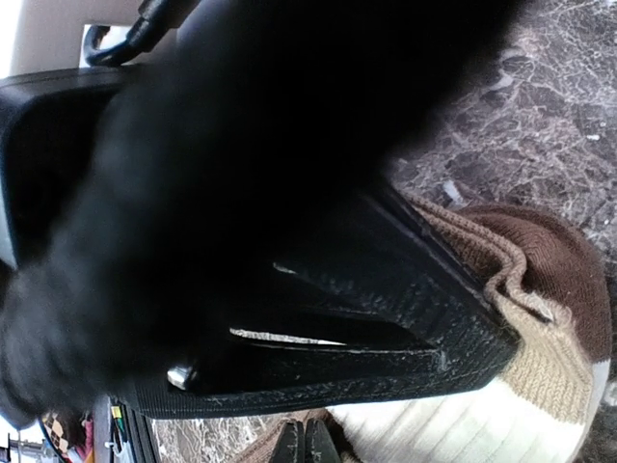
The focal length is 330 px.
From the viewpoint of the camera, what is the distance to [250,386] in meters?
0.036

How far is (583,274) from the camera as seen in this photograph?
0.035 metres

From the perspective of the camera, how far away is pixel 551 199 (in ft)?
0.176

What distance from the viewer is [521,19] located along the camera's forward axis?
5.5 centimetres

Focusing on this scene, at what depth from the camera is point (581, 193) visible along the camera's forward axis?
4.9 cm
